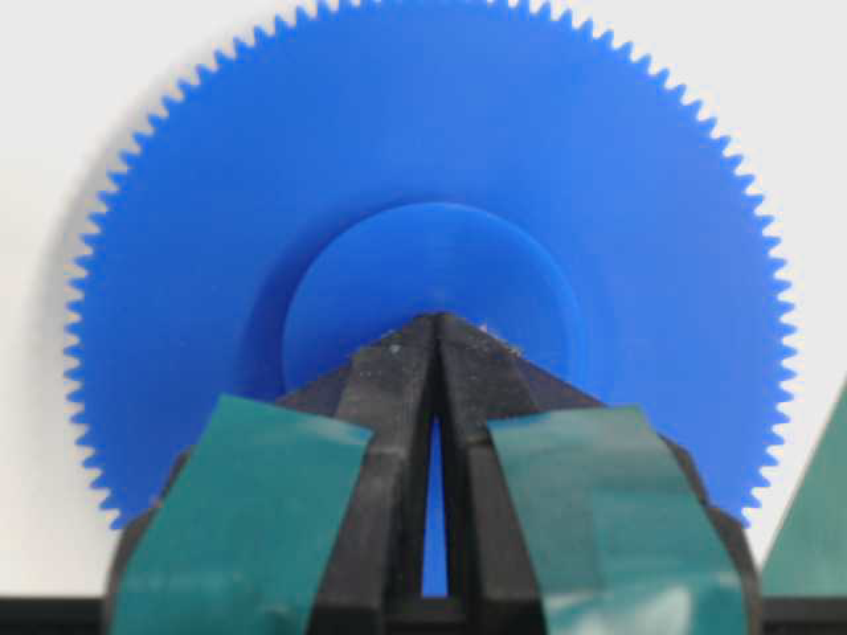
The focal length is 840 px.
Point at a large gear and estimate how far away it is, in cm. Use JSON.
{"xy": [580, 171], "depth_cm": 15.7}
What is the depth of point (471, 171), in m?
0.157
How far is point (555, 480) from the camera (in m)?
0.077
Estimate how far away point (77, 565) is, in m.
0.166
